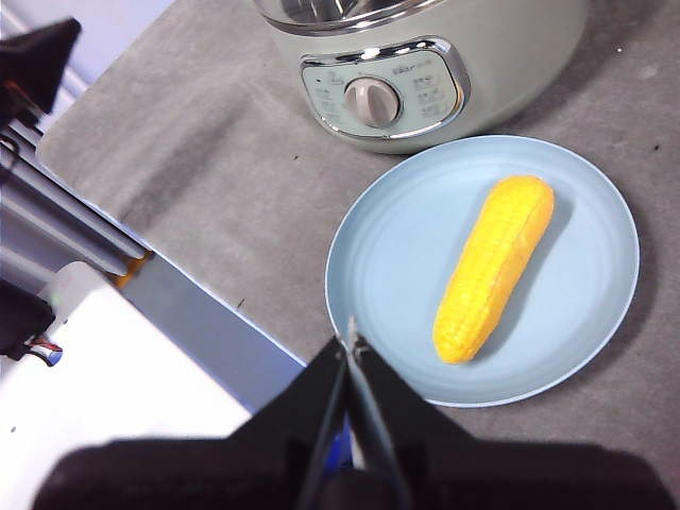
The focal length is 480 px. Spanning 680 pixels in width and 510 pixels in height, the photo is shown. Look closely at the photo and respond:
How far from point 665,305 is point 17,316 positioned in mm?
523

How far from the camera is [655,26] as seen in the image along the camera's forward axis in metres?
0.38

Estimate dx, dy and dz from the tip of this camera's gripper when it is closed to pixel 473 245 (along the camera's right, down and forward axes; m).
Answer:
(0.078, -0.031, 0.164)

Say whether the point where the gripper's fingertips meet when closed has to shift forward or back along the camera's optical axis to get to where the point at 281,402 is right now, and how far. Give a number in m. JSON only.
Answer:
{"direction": "back", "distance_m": 0.042}

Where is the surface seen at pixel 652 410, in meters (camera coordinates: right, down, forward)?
(0.159, 0.082, 0.251)

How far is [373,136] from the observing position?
14.52 inches

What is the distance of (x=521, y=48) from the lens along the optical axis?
32.0 cm

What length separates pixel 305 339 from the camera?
357 millimetres

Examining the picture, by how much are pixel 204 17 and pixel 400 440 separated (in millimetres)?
776

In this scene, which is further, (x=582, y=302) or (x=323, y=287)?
(x=323, y=287)

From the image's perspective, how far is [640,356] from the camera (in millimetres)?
266

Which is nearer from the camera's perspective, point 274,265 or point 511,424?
point 511,424

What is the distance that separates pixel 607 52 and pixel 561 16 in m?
0.09

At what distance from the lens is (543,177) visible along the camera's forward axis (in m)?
0.34

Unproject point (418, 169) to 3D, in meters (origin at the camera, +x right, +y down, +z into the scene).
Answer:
(0.054, -0.066, 0.374)

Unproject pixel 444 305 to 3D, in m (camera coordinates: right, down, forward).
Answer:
(0.058, 0.032, 0.290)

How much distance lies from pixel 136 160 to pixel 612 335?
1.757 feet

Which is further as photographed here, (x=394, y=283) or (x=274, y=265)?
(x=274, y=265)

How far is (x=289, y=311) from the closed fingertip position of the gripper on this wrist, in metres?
0.25

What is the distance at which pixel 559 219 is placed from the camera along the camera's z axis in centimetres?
32.2

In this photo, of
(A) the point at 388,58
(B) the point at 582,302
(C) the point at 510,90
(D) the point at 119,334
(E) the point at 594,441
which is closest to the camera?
(E) the point at 594,441

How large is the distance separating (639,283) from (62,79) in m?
0.43

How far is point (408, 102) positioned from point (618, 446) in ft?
0.79

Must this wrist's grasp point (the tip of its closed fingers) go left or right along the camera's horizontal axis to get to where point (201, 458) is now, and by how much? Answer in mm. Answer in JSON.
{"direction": "left", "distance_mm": 17}

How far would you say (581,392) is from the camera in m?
0.27

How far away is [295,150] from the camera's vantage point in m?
0.48

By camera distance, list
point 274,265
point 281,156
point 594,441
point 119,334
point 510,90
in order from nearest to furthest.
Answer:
1. point 594,441
2. point 510,90
3. point 274,265
4. point 119,334
5. point 281,156
